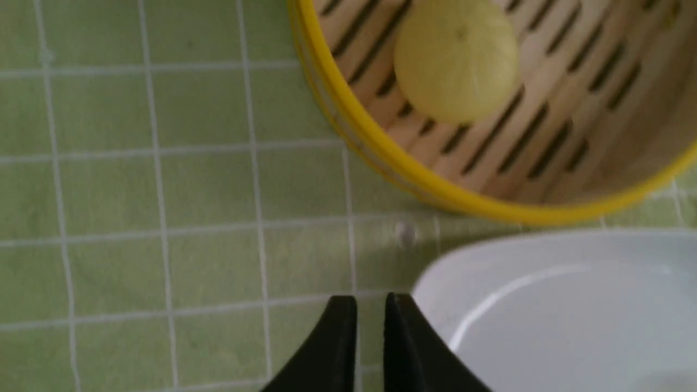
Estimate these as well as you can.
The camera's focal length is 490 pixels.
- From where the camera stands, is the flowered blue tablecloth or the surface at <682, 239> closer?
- I can't spot any flowered blue tablecloth.
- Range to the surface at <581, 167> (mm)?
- 256 millimeters from the camera.
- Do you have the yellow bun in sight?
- yes
